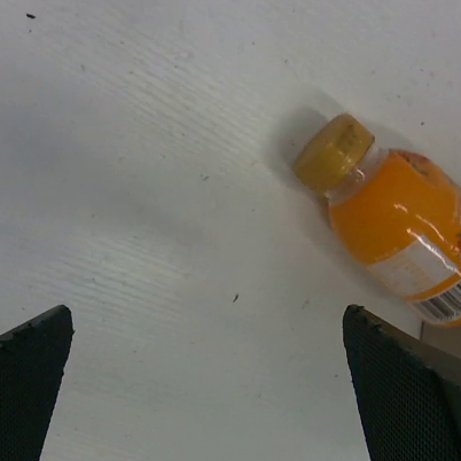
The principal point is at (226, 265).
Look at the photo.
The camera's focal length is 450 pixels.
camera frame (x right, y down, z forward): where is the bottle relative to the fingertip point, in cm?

(9.3, -4.3, 6.0)

